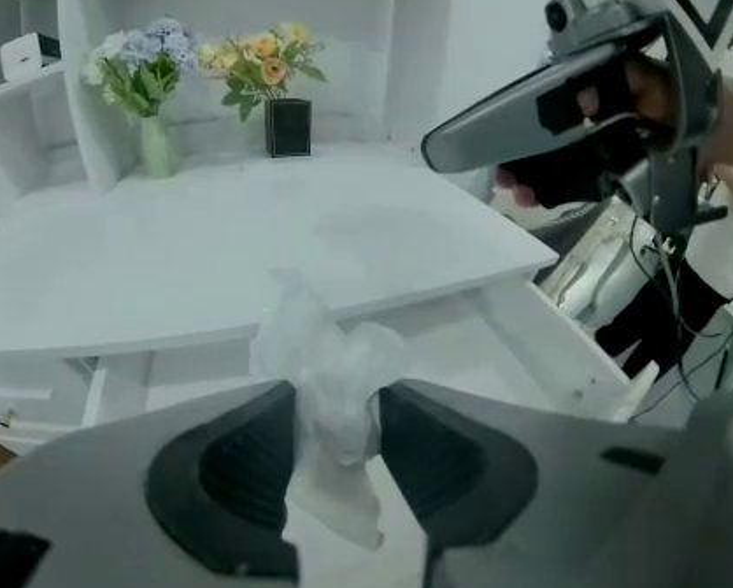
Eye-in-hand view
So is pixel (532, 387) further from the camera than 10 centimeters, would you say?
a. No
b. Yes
b. Yes
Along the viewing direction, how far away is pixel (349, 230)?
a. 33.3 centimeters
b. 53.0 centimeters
a. 33.3 centimeters
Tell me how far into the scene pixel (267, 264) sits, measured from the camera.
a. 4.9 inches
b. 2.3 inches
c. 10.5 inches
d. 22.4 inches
c. 10.5 inches
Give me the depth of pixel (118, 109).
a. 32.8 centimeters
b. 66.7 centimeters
a. 32.8 centimeters
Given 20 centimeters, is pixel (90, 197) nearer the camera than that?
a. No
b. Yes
a. No
